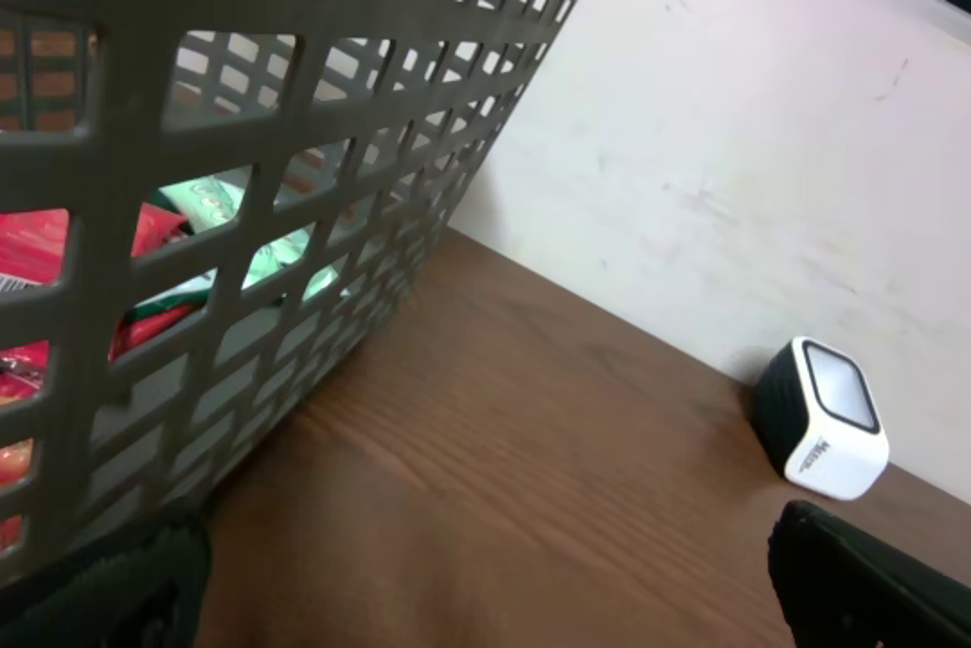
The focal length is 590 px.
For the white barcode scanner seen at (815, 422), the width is 4 in.
